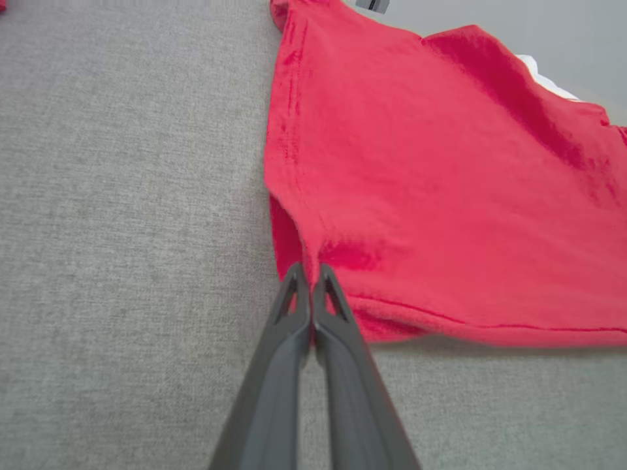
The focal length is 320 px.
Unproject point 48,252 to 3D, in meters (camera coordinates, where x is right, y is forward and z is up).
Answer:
(-0.106, 0.127, -0.007)

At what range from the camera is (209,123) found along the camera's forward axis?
18.2 centimetres

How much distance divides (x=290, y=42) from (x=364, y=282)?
0.180m

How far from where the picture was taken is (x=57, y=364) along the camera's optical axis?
4.38 inches

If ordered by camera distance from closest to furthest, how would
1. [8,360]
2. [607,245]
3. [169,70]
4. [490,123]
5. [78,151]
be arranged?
1. [8,360]
2. [78,151]
3. [169,70]
4. [607,245]
5. [490,123]

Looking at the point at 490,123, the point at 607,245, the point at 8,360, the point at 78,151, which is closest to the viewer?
the point at 8,360

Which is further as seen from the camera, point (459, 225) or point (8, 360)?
point (459, 225)

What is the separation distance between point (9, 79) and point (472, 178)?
0.280 meters

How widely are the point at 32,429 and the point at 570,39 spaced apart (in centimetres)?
106.6

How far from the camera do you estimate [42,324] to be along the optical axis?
4.55 inches

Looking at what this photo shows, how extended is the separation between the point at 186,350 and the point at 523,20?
0.919 meters

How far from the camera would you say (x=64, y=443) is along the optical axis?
102 millimetres

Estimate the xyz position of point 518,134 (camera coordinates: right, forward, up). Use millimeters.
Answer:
(179, 275, 88)

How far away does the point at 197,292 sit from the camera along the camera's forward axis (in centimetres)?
13.6

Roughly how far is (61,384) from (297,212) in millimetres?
111

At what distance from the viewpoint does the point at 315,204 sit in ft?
0.543

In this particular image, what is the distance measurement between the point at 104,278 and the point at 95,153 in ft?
0.211

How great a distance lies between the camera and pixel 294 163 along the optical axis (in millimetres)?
182

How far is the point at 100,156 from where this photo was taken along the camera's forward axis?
153mm

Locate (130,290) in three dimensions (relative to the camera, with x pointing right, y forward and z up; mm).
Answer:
(-74, 129, -23)

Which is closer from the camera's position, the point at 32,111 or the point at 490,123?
the point at 32,111

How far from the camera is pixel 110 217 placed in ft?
0.461

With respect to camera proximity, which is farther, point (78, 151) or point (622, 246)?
point (622, 246)
